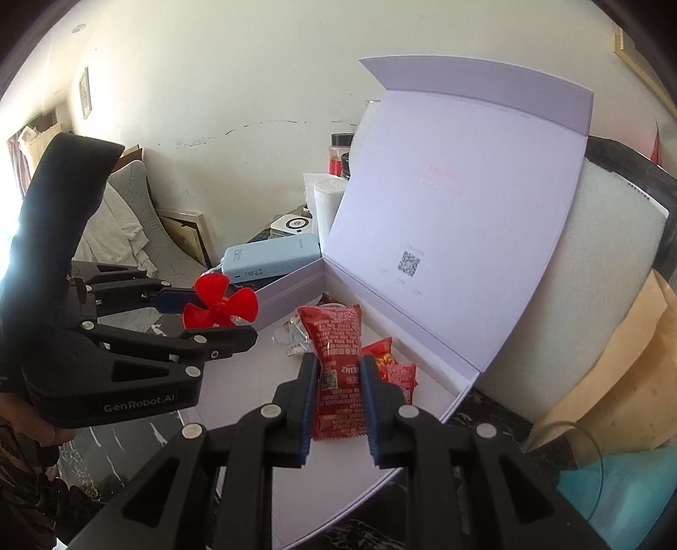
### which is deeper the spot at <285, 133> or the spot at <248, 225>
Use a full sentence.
Of the spot at <285, 133> and the spot at <248, 225>, the one with the larger depth is the spot at <248, 225>.

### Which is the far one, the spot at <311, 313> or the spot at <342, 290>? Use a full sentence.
Of the spot at <311, 313> and the spot at <342, 290>, the more remote from the camera is the spot at <342, 290>.

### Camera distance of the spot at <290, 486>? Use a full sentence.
The picture puts the spot at <290, 486> at a depth of 0.178 meters.

